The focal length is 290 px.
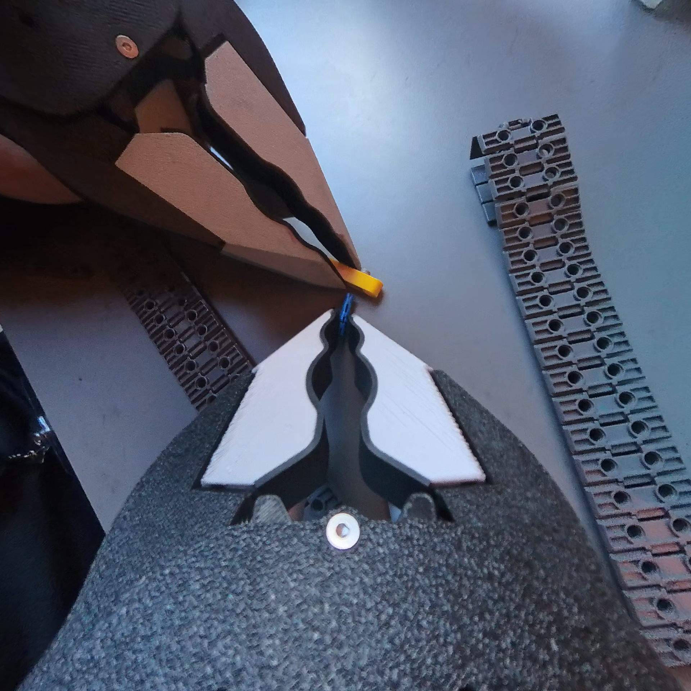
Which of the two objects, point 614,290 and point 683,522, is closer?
point 683,522

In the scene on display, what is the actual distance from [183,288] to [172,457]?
13.5cm

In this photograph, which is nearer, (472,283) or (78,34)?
(78,34)

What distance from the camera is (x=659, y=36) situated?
0.163m

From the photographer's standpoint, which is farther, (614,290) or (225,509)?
(614,290)

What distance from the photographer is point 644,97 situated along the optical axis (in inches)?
6.17

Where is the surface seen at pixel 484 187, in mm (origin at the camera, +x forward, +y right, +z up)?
(158, 76, 86)

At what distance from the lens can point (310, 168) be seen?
13.1 cm

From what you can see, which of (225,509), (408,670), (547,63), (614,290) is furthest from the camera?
(547,63)

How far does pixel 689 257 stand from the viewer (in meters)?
0.136

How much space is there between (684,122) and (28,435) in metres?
0.422

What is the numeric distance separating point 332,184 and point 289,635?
196 mm

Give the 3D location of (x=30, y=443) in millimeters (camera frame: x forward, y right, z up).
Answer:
(186, -202, -63)

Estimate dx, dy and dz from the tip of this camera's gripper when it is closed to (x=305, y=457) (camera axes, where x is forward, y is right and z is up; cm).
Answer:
(-8.4, -0.9, -4.0)

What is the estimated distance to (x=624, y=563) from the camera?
11.1 cm

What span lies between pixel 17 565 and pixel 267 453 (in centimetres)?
20.5

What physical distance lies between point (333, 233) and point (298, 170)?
1.20 inches

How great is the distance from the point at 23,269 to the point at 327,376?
0.250 m

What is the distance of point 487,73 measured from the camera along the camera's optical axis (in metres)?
0.176

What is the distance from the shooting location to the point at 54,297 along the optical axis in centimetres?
19.3

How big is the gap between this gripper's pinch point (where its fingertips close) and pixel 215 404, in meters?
0.085

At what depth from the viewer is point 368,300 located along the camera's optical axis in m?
0.158

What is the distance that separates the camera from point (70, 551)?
0.578 feet

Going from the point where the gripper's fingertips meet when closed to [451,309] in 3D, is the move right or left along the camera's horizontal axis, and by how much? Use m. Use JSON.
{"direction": "right", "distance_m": 0.055}

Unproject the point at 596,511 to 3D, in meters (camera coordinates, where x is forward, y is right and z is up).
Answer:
(0.116, 0.100, -0.066)

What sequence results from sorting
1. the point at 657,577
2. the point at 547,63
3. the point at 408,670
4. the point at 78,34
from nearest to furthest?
the point at 408,670
the point at 78,34
the point at 657,577
the point at 547,63

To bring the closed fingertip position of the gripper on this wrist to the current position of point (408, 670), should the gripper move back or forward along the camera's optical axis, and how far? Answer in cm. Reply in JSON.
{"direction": "back", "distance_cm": 11.5}
